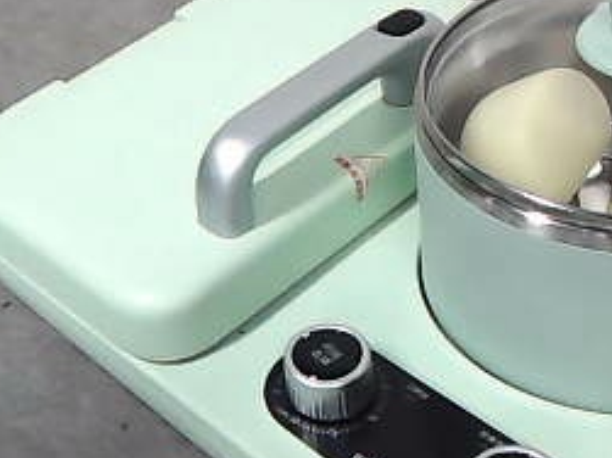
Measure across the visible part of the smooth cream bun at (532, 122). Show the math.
Actual size ~ 4.9 cm
Opposite edges: (484, 98), (600, 156)
Apparent size = sqrt((600 - 484)**2 + (156 - 98)**2) = 130 px
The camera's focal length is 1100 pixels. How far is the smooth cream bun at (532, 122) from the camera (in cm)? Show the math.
Distance = focal length * actual size / apparent size = 1100 * 4.9 / 130 = 41.5 cm
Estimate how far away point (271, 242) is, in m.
0.44
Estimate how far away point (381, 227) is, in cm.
48.2
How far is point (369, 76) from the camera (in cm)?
45.3
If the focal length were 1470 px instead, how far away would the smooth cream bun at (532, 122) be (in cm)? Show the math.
Distance = focal length * actual size / apparent size = 1470 * 4.9 / 130 = 55.4 cm
